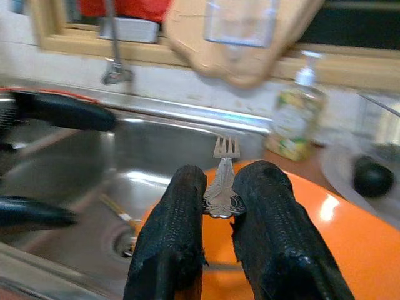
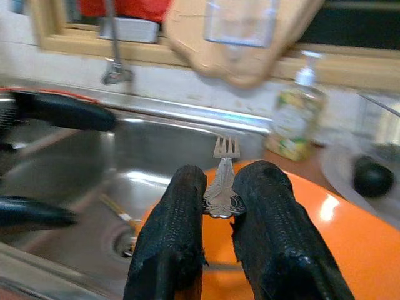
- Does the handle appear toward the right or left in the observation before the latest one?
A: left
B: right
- A
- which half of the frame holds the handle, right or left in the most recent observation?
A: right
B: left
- B
